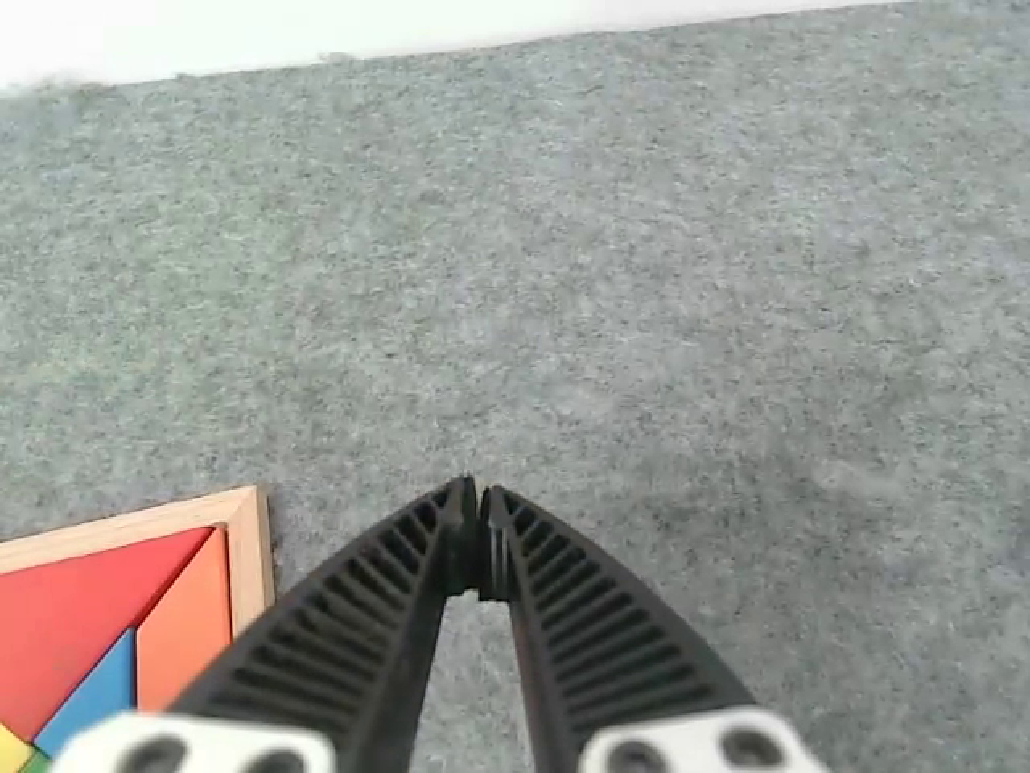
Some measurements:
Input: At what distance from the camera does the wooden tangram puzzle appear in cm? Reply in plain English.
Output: Relative to the camera, the wooden tangram puzzle sits at a depth of 20.4 centimeters.
